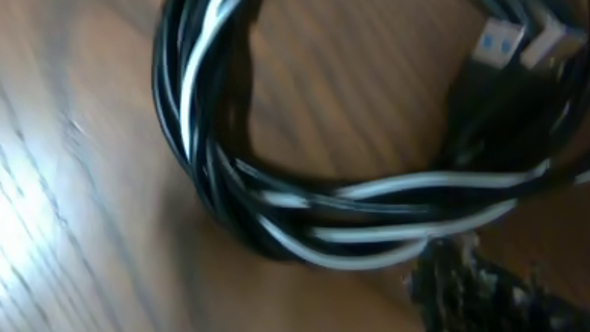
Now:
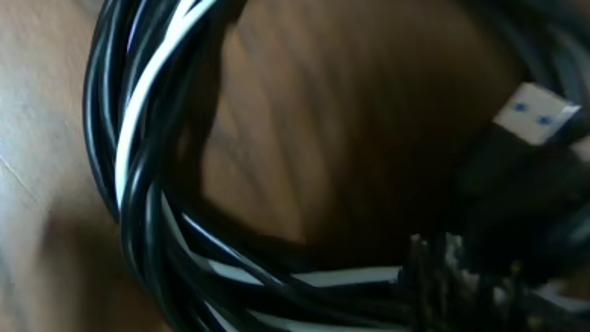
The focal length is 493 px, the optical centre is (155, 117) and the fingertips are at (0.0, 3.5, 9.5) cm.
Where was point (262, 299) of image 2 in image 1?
[309, 217]
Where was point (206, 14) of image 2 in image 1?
[229, 16]
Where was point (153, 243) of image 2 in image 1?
[216, 183]
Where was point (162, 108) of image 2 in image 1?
[206, 83]
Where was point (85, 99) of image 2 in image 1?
[153, 91]
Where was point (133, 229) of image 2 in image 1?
[199, 175]
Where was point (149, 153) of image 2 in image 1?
[201, 116]
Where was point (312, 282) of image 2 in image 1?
[347, 195]
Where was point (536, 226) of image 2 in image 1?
[519, 126]
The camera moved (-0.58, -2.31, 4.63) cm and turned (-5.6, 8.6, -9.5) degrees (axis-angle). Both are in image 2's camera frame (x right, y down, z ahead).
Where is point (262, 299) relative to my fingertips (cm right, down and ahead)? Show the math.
Match in image 1: (309, 217)
Lens distortion: small
Corrected for the turn = (309, 217) rotated by (5.6, -8.6, 9.5) degrees = (216, 182)
Parallax in y = 182 - 299 = -117 px
Pixels from centre = 182 - 117 = 65 px
Depth = (focal length × move down - pixels from centre × move ahead) / parallax = (493 × (-2.31) - 65 × 4.63) / (-117) = (-1138.83 - 300.95) / (-117) = -1439.78 / (-117) = 12.3 cm
Right of the camera = (x - centre x) × depth / focal length = (262 - 155) × 12.3 / 493 = 2.7 cm
Down from the camera = (y - centre y) × depth / focal length = (299 - 117) × 12.3 / 493 = 4.5 cm
From the fingertips = (right, down, depth) - fingertips = (2.7, 4.5, 12.3) - (0.0, 3.5, 9.5) = (2.7, 1.0, 2.8) cm
Between the fingers? no
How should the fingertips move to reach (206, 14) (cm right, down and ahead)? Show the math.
Match in image 1: (229, 16)
Lens distortion: small
Corrected for the turn = (229, 16) rotated by (5.6, -8.6, 9.5) degrees = (175, -26)
Parallax in y = -26 - 14 = -40 px
Pixels from centre = -26 - 117 = -143 px
Depth = (focal length × move down - pixels from centre × move ahead) / parallax = (493 × (-2.31) - (-143) × 4.63) / (-40) = (-1138.83 - (-662.09)) / (-40) = -476.74 / (-40) = 11.9 cm
Right of the camera = (x - centre x) × depth / focal length = (206 - 155) × 11.9 / 493 = 1.2 cm
Down from the camera = (y - centre y) × depth / focal length = (14 - 117) × 11.9 / 493 = -2.5 cm
From the fingertips = (right, down, depth) - fingertips = (1.2, -2.5, 11.9) - (0.0, 3.5, 9.5) = (1.2, -6.0, 2.4) cm
Between the fingers? no
